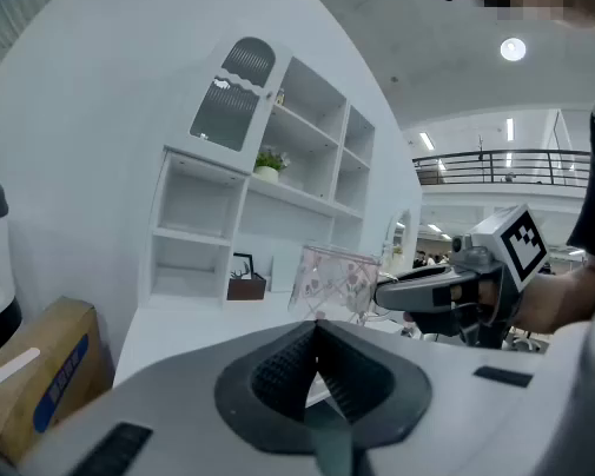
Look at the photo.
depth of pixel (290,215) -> 101.6 cm or so.
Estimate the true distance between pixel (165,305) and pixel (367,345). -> Straight line: 67.9 cm.
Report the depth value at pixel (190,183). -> 70.0 cm from the camera.
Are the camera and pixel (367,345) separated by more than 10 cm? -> No
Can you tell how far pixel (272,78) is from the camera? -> Maybe 56.6 cm.
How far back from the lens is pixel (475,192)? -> Its depth is about 289.5 cm.
